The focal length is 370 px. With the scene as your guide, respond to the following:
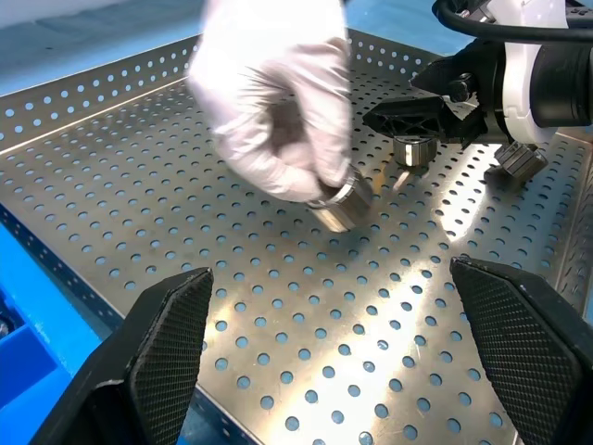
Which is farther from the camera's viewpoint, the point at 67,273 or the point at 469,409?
the point at 67,273

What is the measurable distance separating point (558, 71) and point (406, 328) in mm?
153

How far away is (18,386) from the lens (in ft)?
0.521

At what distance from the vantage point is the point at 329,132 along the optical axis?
175 mm

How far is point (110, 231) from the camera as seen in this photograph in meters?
0.247

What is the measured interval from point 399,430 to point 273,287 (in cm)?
10.0

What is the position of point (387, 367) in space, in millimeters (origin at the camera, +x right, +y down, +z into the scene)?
(49, 74, 190)

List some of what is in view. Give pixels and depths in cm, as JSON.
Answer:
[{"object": "roller", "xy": [340, 207], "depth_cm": 21.8}]

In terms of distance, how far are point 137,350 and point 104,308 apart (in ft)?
0.526

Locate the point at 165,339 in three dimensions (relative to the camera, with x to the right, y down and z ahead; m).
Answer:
(-0.025, 0.022, 0.072)

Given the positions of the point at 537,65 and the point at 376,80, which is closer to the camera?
the point at 537,65

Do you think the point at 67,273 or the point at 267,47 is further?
the point at 67,273

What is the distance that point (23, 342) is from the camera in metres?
0.150

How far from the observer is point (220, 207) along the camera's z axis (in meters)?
0.267

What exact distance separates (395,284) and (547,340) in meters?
0.163

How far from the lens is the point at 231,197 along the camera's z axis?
276mm

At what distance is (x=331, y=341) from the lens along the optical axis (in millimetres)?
199

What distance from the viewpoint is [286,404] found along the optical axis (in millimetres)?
174
